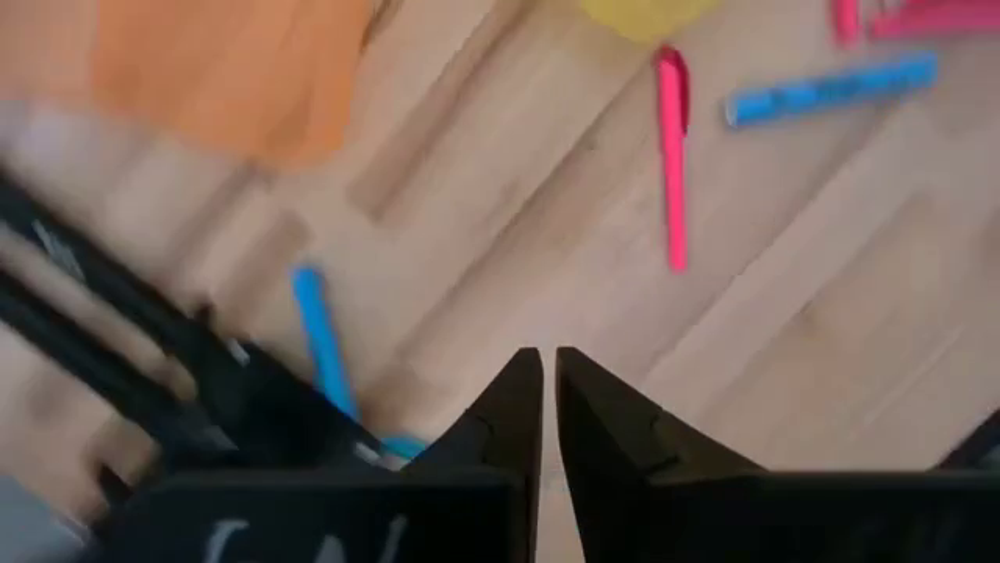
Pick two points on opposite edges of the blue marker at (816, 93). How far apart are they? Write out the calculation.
Actual span ≈ 12.6 cm
Edge pixels: (725, 114), (938, 67)
Apparent span = sqrt((938 - 725)^2 + (114 - 67)^2) = 218 px
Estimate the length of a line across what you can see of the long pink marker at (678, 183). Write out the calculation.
Actual span ≈ 13.8 cm
Edge pixels: (671, 48), (683, 270)
Apparent span = sqrt((683 - 671)^2 + (270 - 48)^2) = 222 px
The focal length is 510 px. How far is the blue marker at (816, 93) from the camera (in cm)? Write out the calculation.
Distance from the camera = focal length * actual span / apparent span = 510 * 12.6 / 218 = 29.5 cm
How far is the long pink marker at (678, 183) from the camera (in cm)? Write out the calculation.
Distance from the camera = focal length * actual span / apparent span = 510 * 13.8 / 222 = 31.7 cm
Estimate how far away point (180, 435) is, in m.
0.327
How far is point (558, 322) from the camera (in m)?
0.339
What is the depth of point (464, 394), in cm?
34.8
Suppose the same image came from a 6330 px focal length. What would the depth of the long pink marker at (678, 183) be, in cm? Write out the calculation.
Distance from the camera = focal length * actual span / apparent span = 6330 * 13.8 / 222 = 393.5 cm
